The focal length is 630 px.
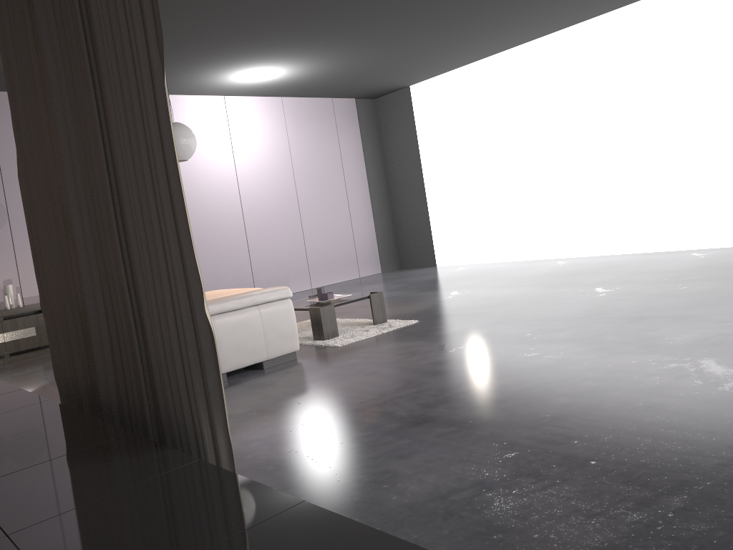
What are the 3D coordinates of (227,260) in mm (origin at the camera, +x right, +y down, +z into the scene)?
(-1954, 235, 8942)

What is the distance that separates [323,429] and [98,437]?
101 cm

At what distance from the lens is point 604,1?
289 inches

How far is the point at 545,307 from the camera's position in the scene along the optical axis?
5.12 m

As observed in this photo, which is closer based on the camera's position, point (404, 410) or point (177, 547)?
point (177, 547)

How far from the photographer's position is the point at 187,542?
131 centimetres

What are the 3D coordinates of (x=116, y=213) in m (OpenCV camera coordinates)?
(-0.98, -0.12, 2.49)

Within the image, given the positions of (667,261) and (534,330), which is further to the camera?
(667,261)

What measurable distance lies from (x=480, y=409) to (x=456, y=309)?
295cm

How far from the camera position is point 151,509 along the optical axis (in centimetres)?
151

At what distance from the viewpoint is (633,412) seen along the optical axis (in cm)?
249

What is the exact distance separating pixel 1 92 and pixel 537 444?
7272 millimetres

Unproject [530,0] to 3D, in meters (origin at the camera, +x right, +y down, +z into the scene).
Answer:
(1.77, -2.63, 6.85)

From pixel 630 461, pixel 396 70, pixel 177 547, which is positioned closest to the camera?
pixel 177 547

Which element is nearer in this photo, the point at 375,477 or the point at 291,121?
the point at 375,477

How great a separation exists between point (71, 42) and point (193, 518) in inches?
78.3

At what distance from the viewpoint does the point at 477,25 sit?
7507mm

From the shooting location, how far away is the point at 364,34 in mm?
7154

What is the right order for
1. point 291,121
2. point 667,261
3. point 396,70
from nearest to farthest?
point 667,261 < point 396,70 < point 291,121

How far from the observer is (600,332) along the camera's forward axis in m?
3.95

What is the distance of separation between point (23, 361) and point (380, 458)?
5649 mm

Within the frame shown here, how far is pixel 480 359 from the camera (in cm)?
374

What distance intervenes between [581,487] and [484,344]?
2.17 meters
